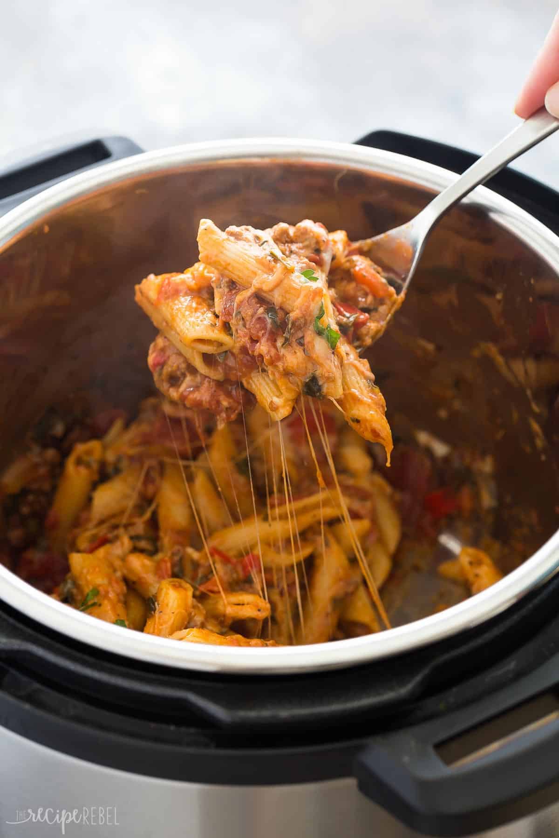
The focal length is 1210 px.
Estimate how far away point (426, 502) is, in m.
0.535
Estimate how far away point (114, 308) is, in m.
0.485
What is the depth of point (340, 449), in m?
0.523
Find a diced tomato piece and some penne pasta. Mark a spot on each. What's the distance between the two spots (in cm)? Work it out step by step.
Diced tomato piece: at (42, 567), depth ~ 49.1 cm
Penne pasta: at (267, 530), depth ~ 47.2 cm
Offset across the image ~ 9.3 cm
Depth offset = 49.1 - 47.2 = 1.9 cm
Distance = sqrt(offset across the image**2 + depth offset**2) = sqrt(9.3**2 + 1.9**2) = 9.5 cm
